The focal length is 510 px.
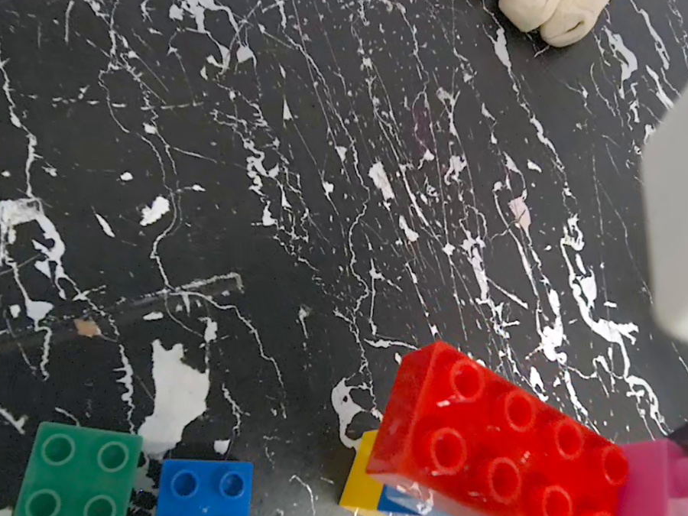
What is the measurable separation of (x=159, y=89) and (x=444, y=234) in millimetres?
151

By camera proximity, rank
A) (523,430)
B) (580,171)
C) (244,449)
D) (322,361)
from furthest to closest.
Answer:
(580,171) > (322,361) > (244,449) > (523,430)

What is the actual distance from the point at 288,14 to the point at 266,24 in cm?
1.5

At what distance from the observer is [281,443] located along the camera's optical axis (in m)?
0.21

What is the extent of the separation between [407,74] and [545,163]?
102mm

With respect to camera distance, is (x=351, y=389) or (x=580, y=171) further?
(x=580, y=171)

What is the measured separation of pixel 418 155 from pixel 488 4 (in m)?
0.13

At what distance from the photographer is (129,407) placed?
0.19m

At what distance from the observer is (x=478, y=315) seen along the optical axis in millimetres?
267

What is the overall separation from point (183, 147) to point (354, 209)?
0.08 m

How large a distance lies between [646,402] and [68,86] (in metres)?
0.34

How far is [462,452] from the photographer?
0.11 meters

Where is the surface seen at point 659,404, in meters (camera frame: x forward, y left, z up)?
(0.296, -0.197, -0.086)

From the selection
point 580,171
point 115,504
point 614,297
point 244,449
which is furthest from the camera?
point 580,171

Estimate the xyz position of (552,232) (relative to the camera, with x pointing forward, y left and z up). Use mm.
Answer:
(308, -128, 13)

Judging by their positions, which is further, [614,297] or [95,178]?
[614,297]

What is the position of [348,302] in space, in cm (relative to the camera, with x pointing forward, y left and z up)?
(24.2, -0.3, -2.1)

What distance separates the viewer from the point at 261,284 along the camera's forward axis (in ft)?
0.76

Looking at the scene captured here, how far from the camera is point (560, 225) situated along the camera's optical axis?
1.025 feet

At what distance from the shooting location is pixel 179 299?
21.5 centimetres

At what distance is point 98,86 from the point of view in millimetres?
235

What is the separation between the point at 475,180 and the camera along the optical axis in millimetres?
298

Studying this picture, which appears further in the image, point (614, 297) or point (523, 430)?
point (614, 297)
